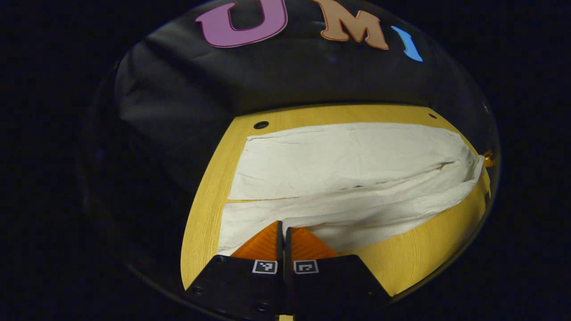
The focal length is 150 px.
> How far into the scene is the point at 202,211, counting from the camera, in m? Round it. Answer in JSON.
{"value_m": 0.21}
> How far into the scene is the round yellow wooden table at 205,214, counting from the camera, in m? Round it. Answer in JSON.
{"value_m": 0.21}
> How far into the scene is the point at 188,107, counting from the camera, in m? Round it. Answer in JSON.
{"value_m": 0.41}
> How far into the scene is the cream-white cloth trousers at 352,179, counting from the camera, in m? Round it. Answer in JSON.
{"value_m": 0.22}
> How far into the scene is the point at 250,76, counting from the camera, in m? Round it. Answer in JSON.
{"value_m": 0.38}
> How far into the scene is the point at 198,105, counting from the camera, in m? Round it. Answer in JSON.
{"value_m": 0.42}
